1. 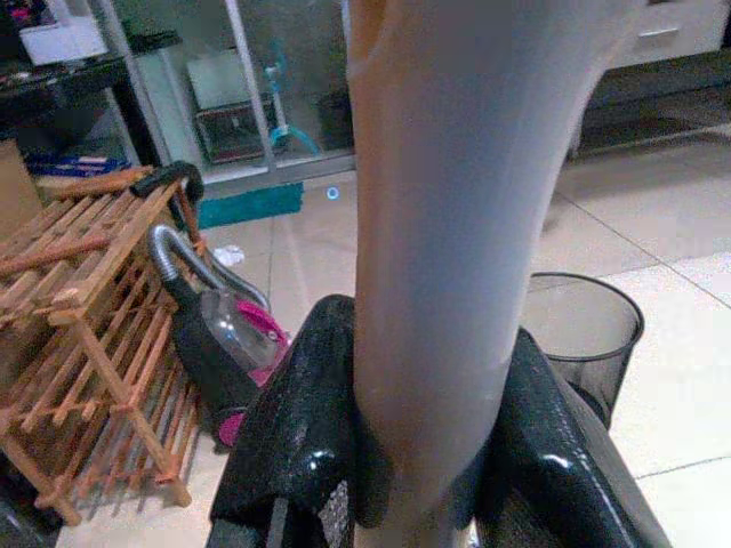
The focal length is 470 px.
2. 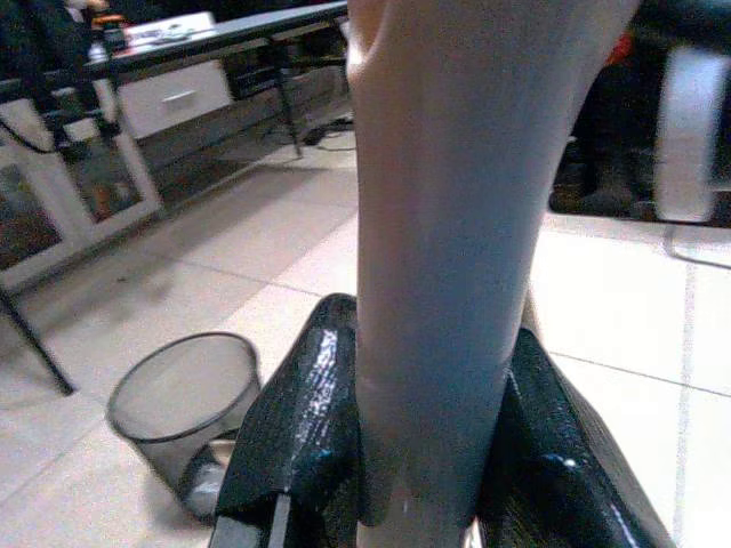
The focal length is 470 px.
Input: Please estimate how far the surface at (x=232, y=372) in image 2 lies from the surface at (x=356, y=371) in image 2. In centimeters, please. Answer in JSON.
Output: {"result_cm": 77.3}
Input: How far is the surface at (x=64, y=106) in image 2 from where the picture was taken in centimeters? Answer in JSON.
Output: {"result_cm": 92.2}
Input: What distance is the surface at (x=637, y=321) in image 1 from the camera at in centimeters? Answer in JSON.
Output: {"result_cm": 66.4}
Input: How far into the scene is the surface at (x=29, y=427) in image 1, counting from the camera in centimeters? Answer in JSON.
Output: {"result_cm": 66.3}
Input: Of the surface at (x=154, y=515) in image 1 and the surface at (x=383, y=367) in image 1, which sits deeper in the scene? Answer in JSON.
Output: {"result": "surface at (x=154, y=515) in image 1"}
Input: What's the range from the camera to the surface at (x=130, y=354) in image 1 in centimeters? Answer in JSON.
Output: {"result_cm": 80.7}
